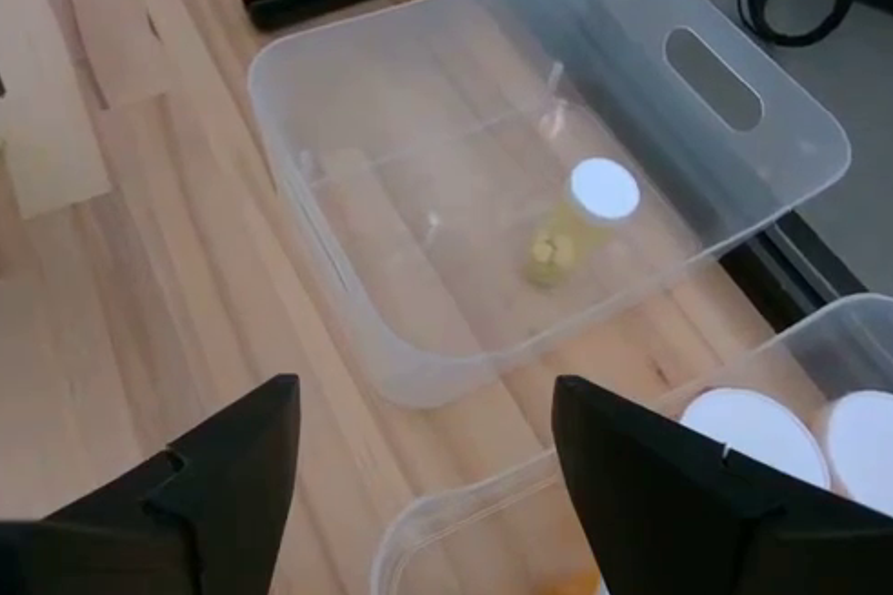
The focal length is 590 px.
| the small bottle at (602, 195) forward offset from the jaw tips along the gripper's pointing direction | 12.1 cm |
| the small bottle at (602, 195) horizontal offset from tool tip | right 7.2 cm |
